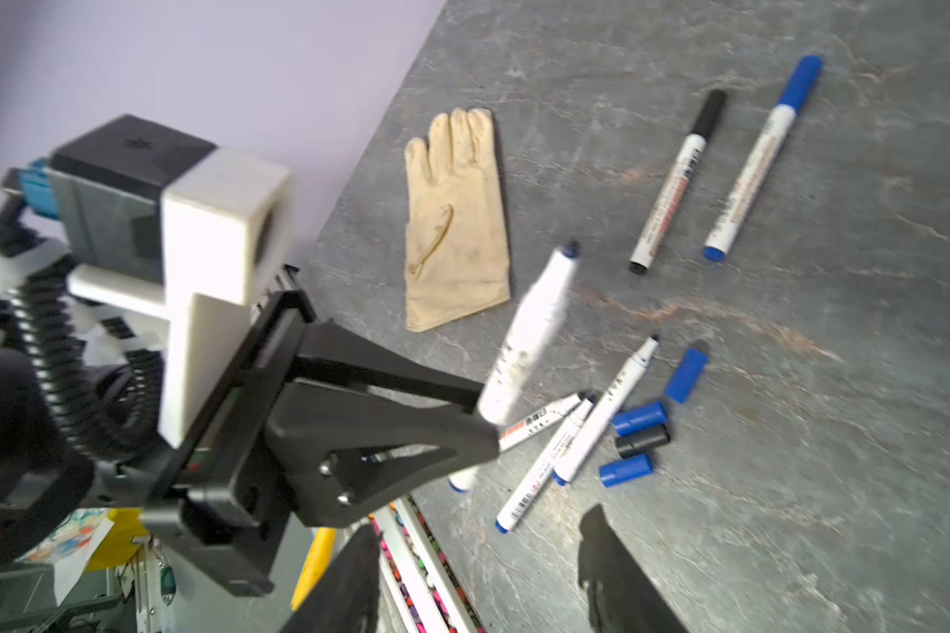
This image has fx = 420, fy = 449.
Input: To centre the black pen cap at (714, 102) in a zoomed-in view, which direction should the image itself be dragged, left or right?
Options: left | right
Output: left
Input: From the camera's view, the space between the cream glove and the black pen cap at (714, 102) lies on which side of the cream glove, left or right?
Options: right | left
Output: right
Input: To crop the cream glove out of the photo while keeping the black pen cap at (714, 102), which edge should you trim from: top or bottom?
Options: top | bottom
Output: bottom
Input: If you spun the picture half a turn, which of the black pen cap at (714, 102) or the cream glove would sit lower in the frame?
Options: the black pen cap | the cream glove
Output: the black pen cap
